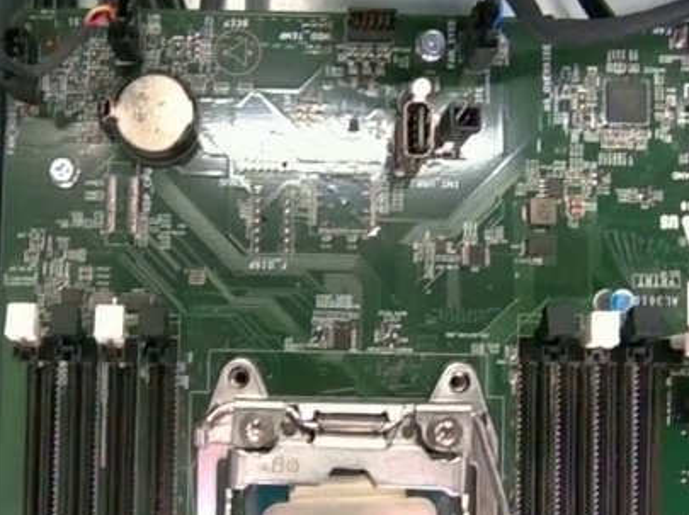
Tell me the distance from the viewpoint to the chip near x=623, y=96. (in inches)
around 6.9 inches
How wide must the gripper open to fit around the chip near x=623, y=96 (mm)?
around 12 millimeters
